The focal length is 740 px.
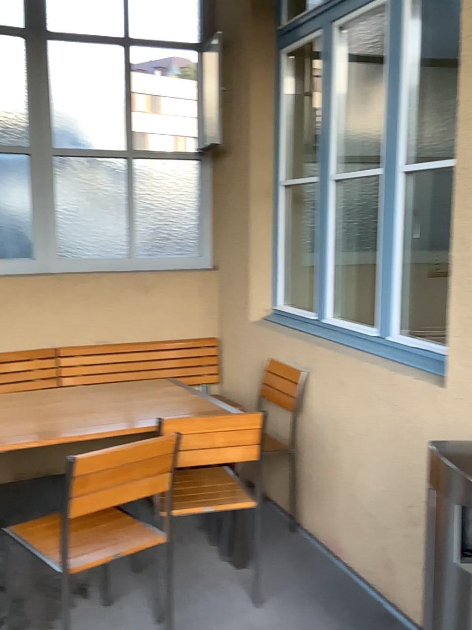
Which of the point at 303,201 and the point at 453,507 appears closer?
the point at 453,507

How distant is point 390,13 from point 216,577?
101 inches

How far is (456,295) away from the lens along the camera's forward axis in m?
2.59

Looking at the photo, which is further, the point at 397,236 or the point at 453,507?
the point at 397,236

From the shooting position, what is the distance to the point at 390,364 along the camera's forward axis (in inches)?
122

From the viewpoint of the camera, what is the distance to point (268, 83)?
4.33m

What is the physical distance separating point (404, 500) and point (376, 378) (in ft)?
1.69

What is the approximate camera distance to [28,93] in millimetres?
4507

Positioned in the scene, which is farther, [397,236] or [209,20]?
[209,20]

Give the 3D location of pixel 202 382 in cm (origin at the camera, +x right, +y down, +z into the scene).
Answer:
(-22, 45, 490)

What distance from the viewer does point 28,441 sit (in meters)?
2.92

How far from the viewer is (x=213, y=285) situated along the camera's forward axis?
16.3 ft

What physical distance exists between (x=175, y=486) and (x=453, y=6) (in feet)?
7.77

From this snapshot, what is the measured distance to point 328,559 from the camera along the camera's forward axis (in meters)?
3.54

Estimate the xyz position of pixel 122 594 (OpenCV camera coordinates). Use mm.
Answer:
(-482, 1188, 3123)

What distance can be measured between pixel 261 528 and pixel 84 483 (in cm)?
169

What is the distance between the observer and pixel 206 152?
4866 millimetres

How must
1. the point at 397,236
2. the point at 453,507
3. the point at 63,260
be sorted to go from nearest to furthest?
the point at 453,507 → the point at 397,236 → the point at 63,260

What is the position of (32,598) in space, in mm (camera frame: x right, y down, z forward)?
(-850, 1181, 3052)

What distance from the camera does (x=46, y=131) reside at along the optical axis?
4.58 meters

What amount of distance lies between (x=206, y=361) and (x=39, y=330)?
1116 mm

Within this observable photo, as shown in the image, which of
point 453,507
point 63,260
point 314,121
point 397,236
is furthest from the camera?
point 63,260

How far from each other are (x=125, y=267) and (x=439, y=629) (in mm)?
3461
